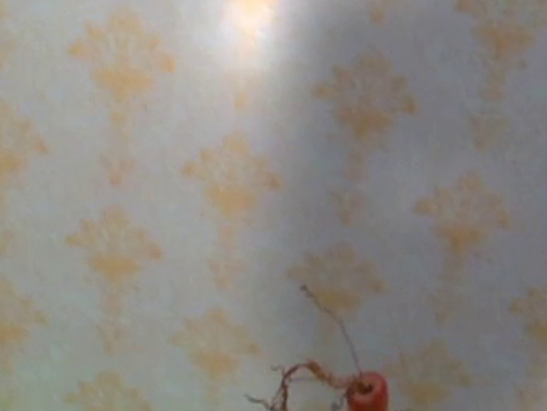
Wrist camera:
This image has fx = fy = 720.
pixel (31, 279) distance from pixel (306, 324) (centimetres) ... 17.9
dist pixel (288, 182) to pixel (546, 8) (centimetres) ... 18.1
range to pixel (300, 320) (centimetres) ... 47.5
distance from camera to pixel (306, 324) (centimetres) ... 47.5
pixel (458, 151) camera depth (centimetres) ... 41.5
